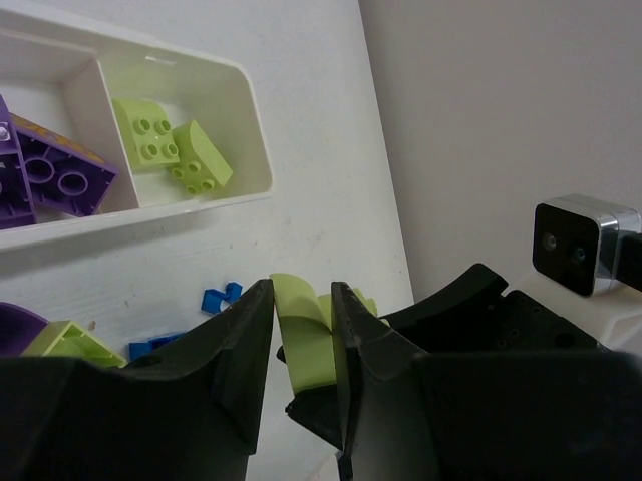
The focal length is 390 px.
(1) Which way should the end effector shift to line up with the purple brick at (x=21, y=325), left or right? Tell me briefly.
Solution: To bring the tool in line with the purple brick at (x=21, y=325), nudge it left.
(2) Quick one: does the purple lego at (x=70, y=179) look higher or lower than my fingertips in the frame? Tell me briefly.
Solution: The purple lego at (x=70, y=179) is higher in the frame.
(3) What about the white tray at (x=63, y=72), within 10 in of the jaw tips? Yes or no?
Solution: yes
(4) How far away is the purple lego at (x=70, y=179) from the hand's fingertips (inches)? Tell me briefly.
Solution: The gap from the gripper tips to the purple lego at (x=70, y=179) is around 5.6 in.
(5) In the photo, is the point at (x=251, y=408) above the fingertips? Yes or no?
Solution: No.
